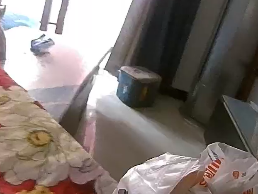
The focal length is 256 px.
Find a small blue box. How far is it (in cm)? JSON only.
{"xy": [137, 85], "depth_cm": 186.0}
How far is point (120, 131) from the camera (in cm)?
162.9
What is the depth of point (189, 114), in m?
2.03
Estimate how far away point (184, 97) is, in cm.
227.9
